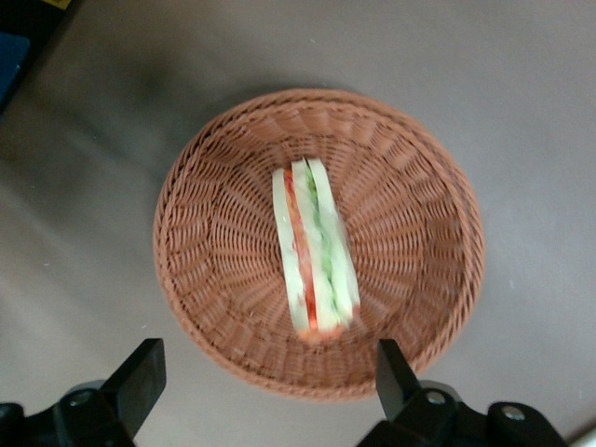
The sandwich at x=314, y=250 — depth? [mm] Roughly 278 millimetres.
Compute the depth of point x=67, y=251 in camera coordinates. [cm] Maybe 40.9 centimetres.
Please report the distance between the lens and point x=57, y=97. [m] Around 0.360 metres.
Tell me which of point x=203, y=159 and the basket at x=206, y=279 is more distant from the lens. The basket at x=206, y=279, I'd say.
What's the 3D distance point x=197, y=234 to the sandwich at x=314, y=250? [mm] Around 144 millimetres.
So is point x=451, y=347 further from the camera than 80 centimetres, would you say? nope
